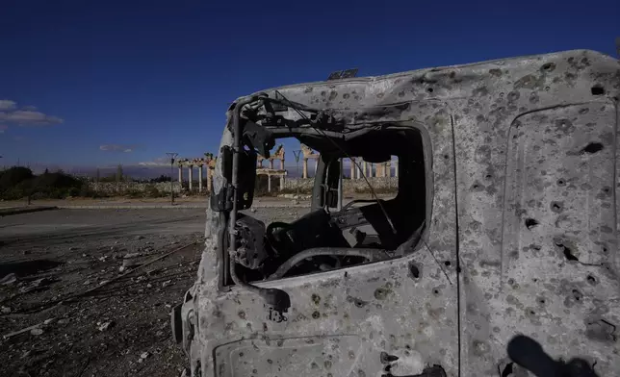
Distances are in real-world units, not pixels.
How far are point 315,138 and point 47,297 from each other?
511 centimetres

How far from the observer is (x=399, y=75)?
2031 millimetres

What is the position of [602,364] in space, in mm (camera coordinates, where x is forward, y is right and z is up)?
(1596, 1239, -745)

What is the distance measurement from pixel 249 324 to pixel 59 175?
149 ft

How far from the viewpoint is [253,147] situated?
7.43 feet

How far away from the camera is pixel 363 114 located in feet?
6.93

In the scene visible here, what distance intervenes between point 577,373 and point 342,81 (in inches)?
71.4

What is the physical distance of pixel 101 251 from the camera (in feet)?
27.8

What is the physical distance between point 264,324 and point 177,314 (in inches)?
27.0

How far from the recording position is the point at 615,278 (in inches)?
63.8

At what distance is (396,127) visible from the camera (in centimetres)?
208

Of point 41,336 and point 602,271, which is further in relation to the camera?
point 41,336

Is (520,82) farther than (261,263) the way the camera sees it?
No

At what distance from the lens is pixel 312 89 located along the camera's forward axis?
87.4 inches

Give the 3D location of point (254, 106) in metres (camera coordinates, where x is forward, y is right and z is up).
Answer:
(2.25, -0.33, 0.49)

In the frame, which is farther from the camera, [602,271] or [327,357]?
[327,357]

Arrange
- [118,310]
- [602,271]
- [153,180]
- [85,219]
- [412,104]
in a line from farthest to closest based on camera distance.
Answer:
[153,180] > [85,219] > [118,310] > [412,104] > [602,271]

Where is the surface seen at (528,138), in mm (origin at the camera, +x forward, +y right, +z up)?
(1782, 1033, 239)

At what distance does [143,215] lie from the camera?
17250 mm

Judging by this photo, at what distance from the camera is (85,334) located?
13.5 ft

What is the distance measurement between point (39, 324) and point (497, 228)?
4934 millimetres

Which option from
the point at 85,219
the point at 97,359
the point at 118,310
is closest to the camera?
the point at 97,359

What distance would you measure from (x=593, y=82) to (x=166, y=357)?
391 centimetres
